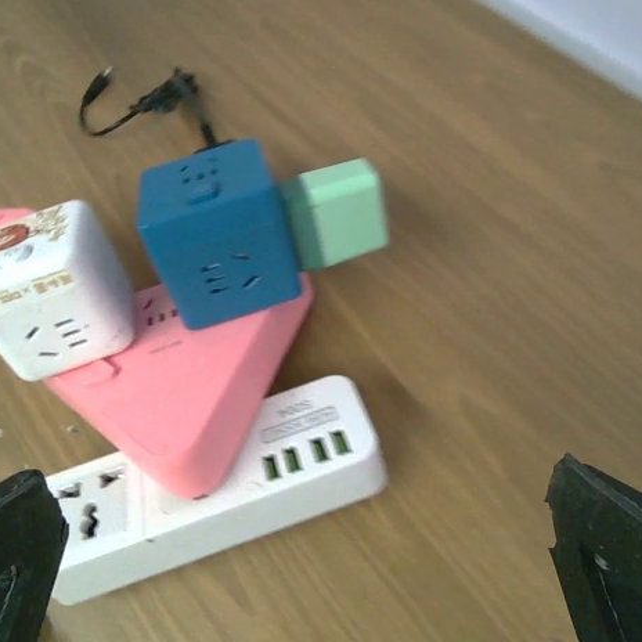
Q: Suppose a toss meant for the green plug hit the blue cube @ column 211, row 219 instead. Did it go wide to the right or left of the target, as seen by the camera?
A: left
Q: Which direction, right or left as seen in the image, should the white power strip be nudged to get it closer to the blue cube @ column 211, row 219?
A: left
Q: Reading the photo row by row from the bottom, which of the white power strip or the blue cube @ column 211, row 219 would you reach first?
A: the white power strip
